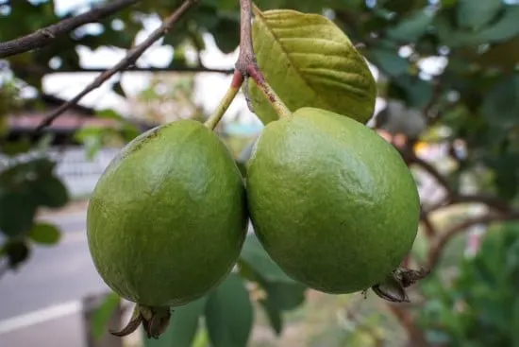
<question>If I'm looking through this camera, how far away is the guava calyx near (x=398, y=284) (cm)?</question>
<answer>38.6 cm</answer>
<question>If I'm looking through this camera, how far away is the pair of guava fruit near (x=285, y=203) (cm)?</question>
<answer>37.0 cm</answer>
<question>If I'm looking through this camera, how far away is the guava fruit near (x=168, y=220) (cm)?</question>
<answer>36.4 cm</answer>
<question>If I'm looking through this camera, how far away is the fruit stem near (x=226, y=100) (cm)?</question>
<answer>40.0 cm</answer>
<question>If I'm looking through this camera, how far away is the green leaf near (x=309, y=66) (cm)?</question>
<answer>45.5 cm</answer>
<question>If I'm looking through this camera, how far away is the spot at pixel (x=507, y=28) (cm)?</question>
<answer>63.8 cm</answer>
